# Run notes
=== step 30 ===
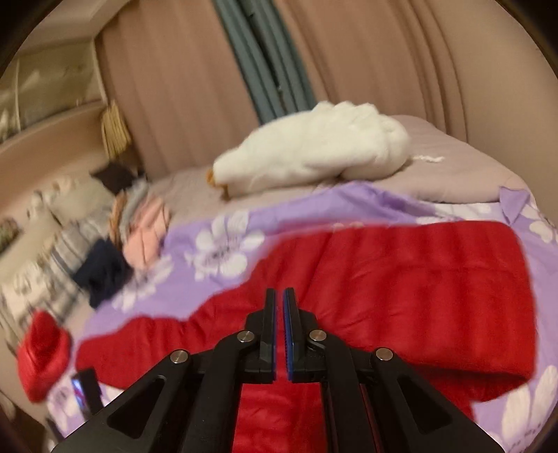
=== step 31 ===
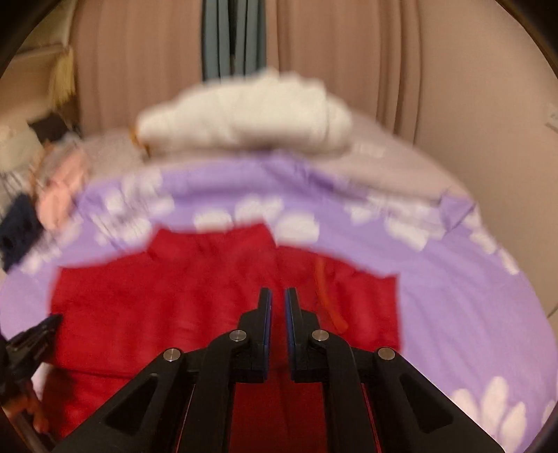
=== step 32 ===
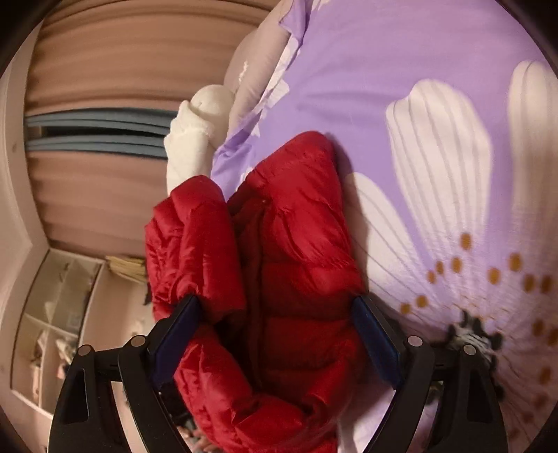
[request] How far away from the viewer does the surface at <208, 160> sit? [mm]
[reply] 503 millimetres.
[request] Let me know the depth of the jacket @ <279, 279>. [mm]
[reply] 119 millimetres.
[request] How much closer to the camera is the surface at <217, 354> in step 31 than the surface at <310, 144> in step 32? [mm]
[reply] 70 millimetres.
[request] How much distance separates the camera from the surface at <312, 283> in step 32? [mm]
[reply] 109 millimetres.
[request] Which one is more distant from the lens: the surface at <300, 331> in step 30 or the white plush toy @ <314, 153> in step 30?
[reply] The white plush toy @ <314, 153> in step 30.
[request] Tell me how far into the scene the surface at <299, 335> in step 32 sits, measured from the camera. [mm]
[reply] 105 millimetres.
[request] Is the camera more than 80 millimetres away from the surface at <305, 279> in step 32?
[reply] Yes.
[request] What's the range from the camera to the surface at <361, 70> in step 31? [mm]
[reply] 737 millimetres.
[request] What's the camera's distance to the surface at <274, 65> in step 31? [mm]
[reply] 771 millimetres.
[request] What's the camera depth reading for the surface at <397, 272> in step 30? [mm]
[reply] 264 millimetres.
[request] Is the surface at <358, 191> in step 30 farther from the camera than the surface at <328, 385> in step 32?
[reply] Yes.
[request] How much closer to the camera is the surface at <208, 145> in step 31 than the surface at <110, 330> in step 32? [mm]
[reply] 756 millimetres.
